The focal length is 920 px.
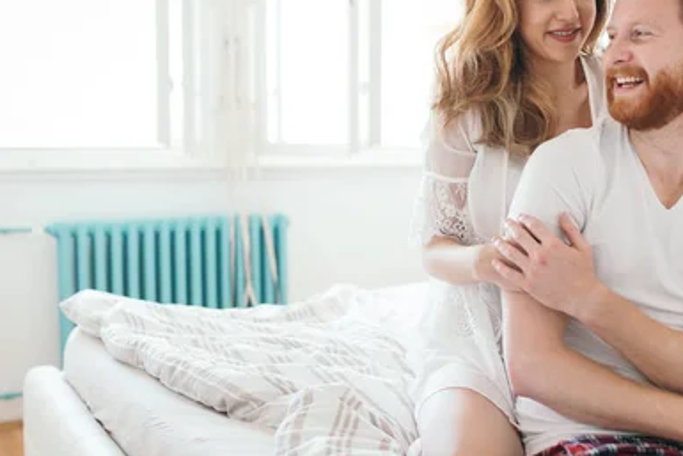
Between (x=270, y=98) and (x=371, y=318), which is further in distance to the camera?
(x=270, y=98)

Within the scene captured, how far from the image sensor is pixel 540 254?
126cm

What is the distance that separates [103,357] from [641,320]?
1.28 meters

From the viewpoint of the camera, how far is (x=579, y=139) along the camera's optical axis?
1.37m

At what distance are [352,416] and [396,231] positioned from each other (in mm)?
2956

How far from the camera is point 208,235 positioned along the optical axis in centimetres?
378

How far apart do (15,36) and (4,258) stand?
2.76 feet

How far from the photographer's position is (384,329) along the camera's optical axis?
225 cm

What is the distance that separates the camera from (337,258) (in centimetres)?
415

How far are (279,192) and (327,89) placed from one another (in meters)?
0.55

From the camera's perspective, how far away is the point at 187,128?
392 centimetres

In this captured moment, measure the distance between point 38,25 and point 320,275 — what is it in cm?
153

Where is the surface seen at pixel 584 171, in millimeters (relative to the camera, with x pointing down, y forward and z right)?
(-83, 1334, 357)

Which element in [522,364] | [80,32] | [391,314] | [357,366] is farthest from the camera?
[80,32]

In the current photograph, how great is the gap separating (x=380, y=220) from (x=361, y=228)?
4.2 inches

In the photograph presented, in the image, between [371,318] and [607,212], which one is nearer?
[607,212]

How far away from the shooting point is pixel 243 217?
3829mm

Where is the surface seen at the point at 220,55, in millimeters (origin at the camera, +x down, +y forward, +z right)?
(-713, 3868, -497)

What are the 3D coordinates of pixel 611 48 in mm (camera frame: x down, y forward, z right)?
(-273, 1375, 410)

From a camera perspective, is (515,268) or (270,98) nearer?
(515,268)

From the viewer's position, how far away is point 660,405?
1212 millimetres

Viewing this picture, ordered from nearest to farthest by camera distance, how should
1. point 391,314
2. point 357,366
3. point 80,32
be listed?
point 357,366 → point 391,314 → point 80,32

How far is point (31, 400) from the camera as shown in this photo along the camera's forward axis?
2.28 metres
